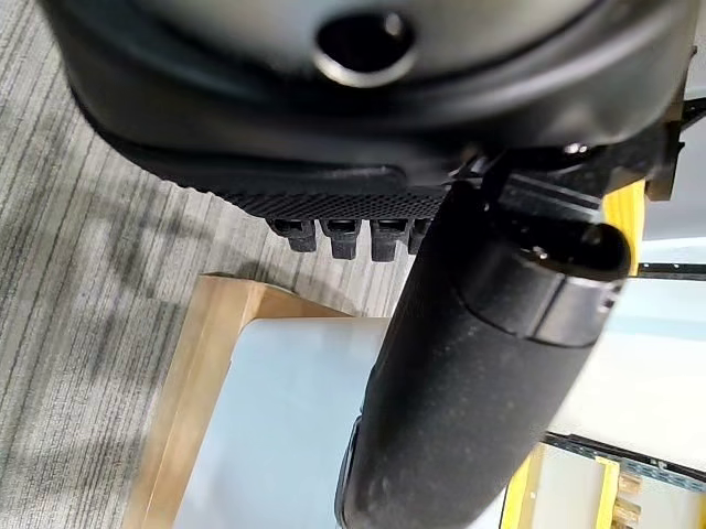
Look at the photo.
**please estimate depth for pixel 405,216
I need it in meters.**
Looks like 0.116 meters.

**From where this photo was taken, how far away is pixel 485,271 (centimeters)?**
Somewhere near 6.4 centimeters.

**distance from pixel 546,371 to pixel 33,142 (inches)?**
23.6 inches or so.

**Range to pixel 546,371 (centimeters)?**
7.0 centimeters or so.

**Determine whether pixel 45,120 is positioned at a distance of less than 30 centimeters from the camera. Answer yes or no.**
No

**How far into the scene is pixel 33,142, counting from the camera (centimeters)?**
Looks like 41.1 centimeters.

